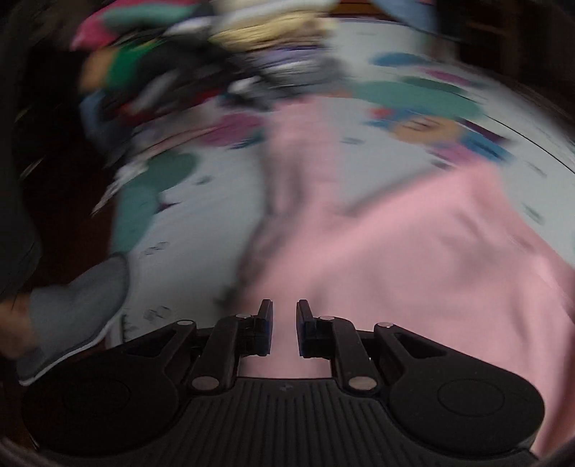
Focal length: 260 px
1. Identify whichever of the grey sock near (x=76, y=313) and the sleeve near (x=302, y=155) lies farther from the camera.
the sleeve
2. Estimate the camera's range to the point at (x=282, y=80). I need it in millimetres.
around 533 mm
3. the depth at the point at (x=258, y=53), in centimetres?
around 48.2 cm
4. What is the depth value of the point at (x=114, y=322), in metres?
around 0.245 m
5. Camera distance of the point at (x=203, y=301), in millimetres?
around 247 mm
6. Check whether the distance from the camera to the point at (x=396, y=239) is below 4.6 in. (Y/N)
N
